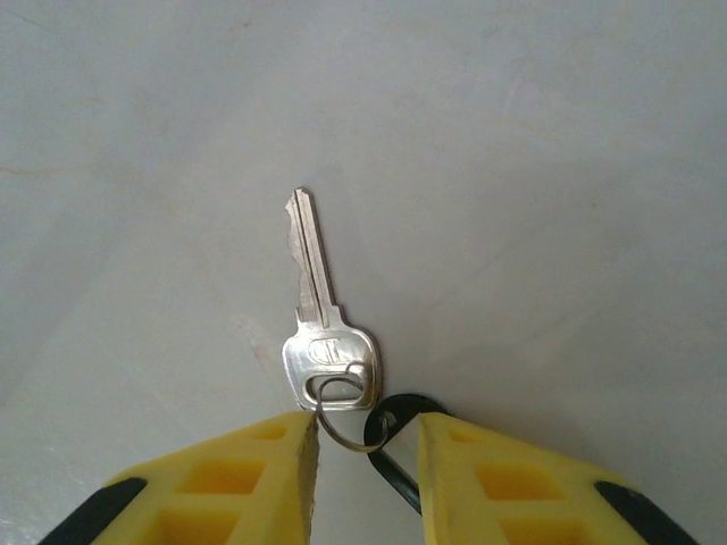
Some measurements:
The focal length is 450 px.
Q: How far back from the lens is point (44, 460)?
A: 0.149 m
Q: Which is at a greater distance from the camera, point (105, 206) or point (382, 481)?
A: point (105, 206)
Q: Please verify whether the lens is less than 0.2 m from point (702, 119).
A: yes
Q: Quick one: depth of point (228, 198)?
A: 0.110 m
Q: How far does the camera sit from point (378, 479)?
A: 0.104 m
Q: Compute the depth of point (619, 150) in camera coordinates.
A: 0.079 m
